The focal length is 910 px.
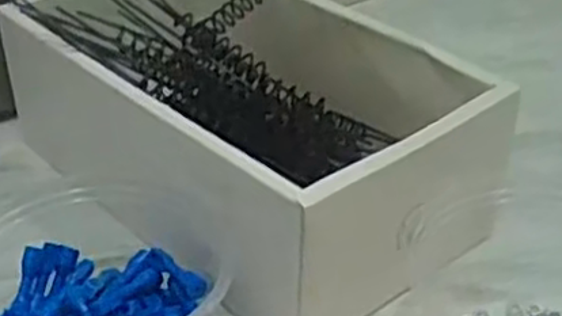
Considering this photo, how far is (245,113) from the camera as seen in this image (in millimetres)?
463

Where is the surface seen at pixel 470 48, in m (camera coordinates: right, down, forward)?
(0.132, -0.077, 0.654)

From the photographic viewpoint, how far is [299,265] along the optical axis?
363mm

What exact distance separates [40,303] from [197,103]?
130mm

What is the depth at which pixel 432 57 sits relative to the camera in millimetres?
438

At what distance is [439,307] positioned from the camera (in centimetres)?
42.0

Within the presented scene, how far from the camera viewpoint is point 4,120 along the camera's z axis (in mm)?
547

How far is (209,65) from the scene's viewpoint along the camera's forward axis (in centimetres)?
48.2

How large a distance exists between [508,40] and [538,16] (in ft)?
0.133

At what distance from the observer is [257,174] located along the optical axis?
1.178 feet

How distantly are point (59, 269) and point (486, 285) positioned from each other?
0.651 feet

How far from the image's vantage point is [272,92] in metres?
0.486

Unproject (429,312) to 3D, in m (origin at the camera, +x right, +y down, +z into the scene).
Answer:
(0.068, 0.071, 0.418)

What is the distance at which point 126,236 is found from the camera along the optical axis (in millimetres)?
458

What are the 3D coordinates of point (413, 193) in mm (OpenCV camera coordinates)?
(56, 15, 395)
